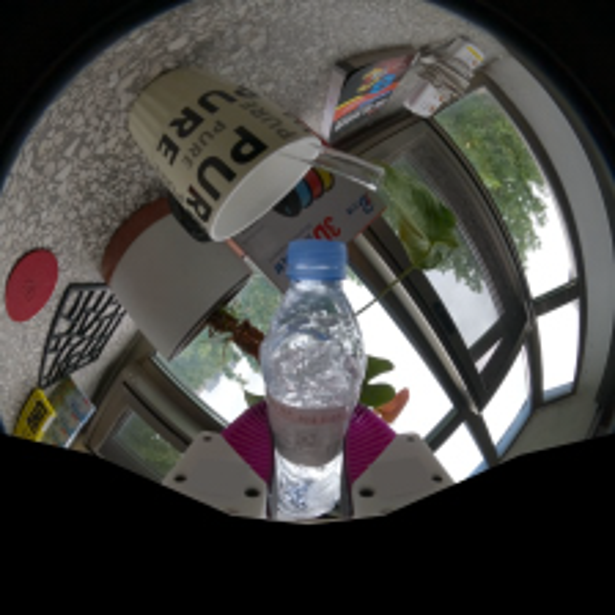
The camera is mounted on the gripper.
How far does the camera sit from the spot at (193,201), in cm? Somewhere near 10.4 cm.
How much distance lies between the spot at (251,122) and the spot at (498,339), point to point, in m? 1.190 m
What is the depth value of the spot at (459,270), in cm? 74.1 cm from the camera.
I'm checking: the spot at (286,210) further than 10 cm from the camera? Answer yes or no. Yes
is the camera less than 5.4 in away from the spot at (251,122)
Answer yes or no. Yes
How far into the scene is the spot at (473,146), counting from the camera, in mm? I'd estimate 600 mm.
